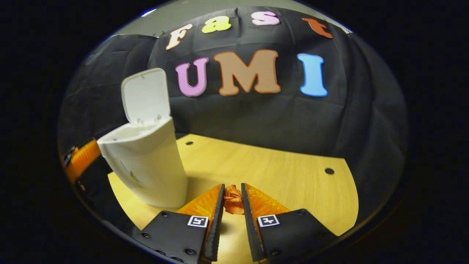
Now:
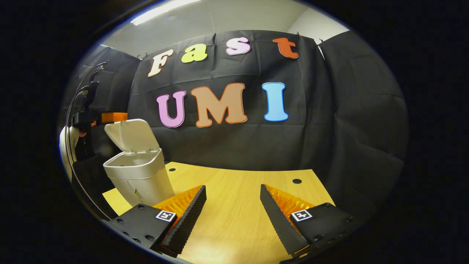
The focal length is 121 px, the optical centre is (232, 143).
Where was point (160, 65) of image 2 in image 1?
[179, 38]
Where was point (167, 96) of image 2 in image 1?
[187, 64]
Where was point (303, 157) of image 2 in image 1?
[338, 143]
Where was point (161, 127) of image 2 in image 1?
[180, 97]
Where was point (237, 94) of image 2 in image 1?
[269, 61]
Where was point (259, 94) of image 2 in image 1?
[295, 65]
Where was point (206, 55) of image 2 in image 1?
[229, 25]
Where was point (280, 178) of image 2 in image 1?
[311, 164]
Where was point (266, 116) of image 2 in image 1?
[302, 89]
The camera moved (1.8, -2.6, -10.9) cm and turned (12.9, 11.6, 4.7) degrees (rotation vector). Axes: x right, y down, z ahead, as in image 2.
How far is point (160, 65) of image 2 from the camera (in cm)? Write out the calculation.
In image 1: (179, 38)
Lens distortion: too large to triangulate
Estimated depth ≈ 68.5 cm
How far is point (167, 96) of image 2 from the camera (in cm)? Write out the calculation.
In image 1: (187, 64)
Lens distortion: too large to triangulate
Estimated depth ≈ 77.0 cm
